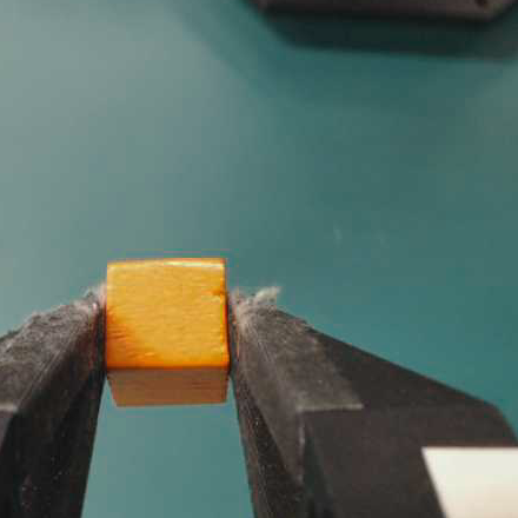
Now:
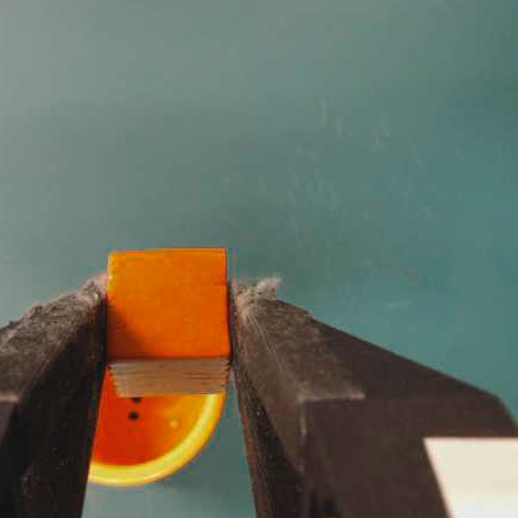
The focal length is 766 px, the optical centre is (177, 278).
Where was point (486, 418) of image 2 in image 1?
on the gripper
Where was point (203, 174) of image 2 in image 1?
out of view
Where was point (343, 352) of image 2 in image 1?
on the gripper
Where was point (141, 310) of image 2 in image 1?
moved
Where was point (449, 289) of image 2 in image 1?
out of view
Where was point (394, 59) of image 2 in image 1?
out of view
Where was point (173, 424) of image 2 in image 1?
out of view
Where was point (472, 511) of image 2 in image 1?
on the gripper
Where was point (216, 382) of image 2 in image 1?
moved
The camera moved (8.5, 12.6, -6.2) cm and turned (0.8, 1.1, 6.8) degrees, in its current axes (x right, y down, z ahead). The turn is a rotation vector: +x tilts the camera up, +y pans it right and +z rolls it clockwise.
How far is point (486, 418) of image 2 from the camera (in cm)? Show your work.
Match in image 1: it moves with the camera, so can't triangulate
Depth by eye ≈ 8.3 cm
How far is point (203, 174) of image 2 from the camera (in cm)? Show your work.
Match in image 1: out of view, so can't triangulate
Depth by eye ≈ 30.9 cm
